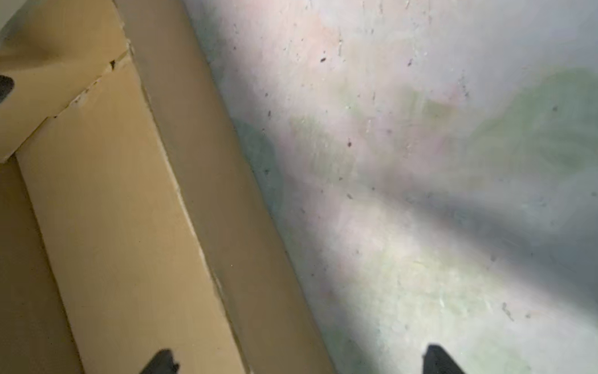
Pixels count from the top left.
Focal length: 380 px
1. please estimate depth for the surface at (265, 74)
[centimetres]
~16.4 cm
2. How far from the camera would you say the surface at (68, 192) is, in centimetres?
~21.9 cm
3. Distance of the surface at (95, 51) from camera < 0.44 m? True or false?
True
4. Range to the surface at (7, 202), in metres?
~0.222 m
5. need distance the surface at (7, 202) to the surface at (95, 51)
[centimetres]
~10.8 cm
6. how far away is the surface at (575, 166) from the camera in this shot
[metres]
~0.122 m
